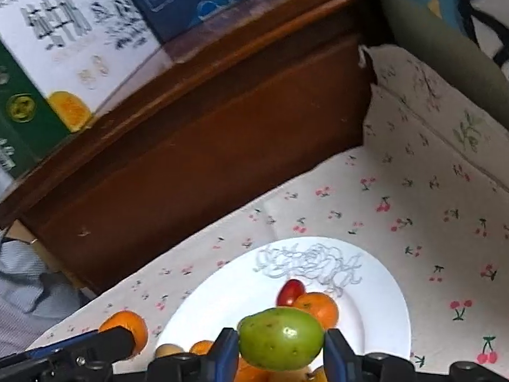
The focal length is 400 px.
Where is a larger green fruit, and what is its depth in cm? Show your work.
Position in the image: (282, 337)
Edge pixels: (280, 307), (280, 370)
Apparent size = 370 - 307 = 63 px
True size: about 2.3 cm
Depth = focal length * true size / apparent size = 400 * 2.3 / 63 = 14.6 cm
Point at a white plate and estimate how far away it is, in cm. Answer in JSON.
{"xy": [372, 308], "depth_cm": 25.0}
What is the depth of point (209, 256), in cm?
38.9
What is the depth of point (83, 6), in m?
0.398
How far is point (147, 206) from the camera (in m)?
0.421
